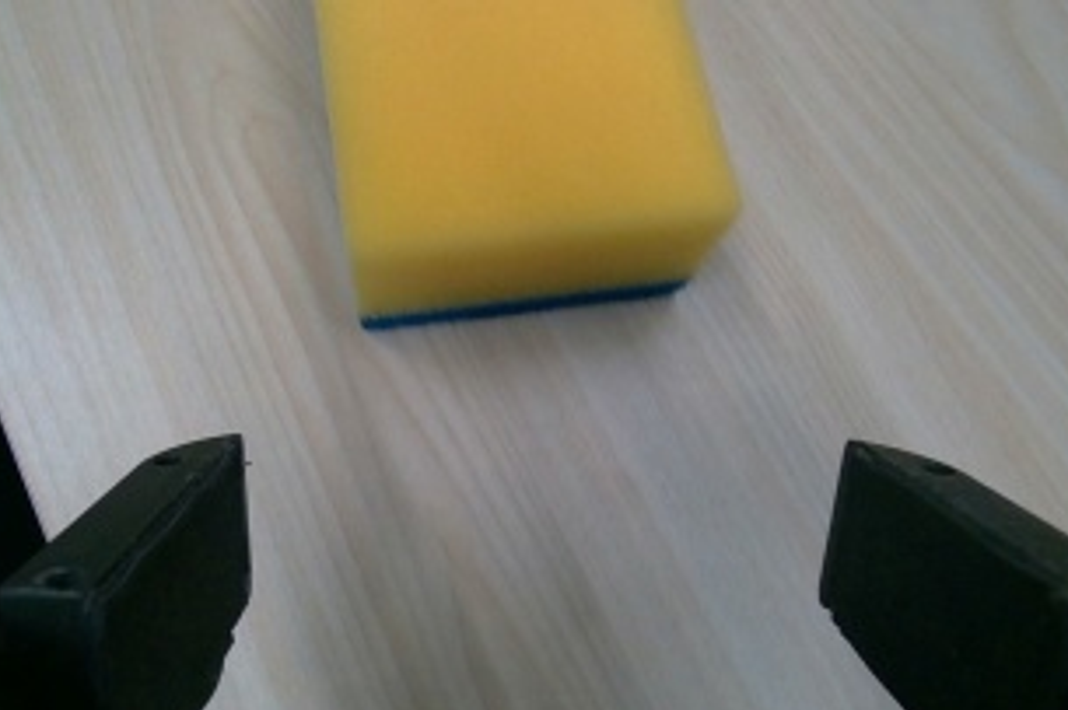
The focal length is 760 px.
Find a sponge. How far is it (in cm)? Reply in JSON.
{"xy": [537, 183], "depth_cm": 13.1}
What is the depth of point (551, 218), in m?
0.130
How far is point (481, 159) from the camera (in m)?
0.131
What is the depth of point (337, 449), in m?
0.153
